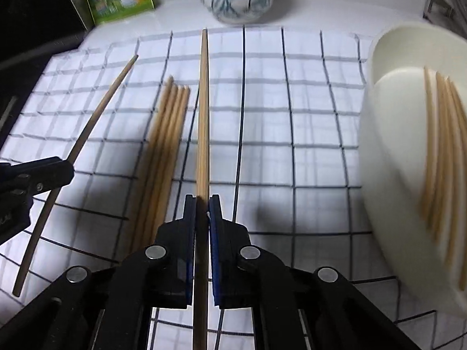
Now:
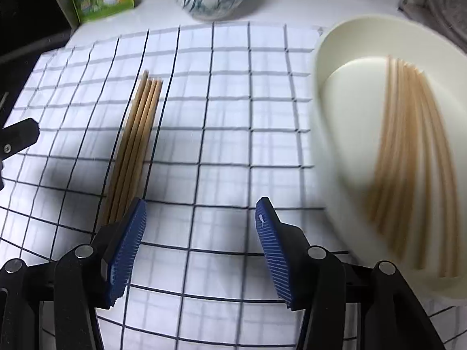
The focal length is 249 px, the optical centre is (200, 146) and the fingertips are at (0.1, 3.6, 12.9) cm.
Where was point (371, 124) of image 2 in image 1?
[416, 138]
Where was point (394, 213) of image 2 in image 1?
[441, 231]
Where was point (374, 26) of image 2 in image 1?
[415, 34]
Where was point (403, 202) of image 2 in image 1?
[448, 220]
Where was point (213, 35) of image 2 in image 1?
[245, 40]
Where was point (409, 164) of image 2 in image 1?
[452, 178]
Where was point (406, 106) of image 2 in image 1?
[445, 118]
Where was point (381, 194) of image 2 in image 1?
[432, 211]
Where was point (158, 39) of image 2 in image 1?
[183, 42]
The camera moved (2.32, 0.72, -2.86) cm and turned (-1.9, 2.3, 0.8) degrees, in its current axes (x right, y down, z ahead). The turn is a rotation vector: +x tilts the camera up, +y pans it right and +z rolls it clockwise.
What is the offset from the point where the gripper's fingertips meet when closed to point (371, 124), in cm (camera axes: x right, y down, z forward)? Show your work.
Match in image 1: (416, 138)
Lens distortion: too large to triangulate
Depth by eye ≈ 19.2 cm
Right of the camera ≈ 16.0 cm
Down from the camera ≈ -2.1 cm
Offset = (right, down, depth) - fingertips = (16.0, -2.1, 19.2) - (0.1, 3.6, 12.9) = (15.9, -5.7, 6.3) cm
Would the fingertips close on that exact spot? no
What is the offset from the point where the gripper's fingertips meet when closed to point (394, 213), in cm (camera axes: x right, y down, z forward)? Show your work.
Match in image 1: (441, 231)
Lens distortion: too large to triangulate
Depth by eye ≈ 14.8 cm
Right of the camera ≈ 15.4 cm
Down from the camera ≈ 5.3 cm
Offset = (right, down, depth) - fingertips = (15.4, 5.3, 14.8) - (0.1, 3.6, 12.9) = (15.3, 1.7, 1.9) cm
Would the fingertips close on that exact spot? no
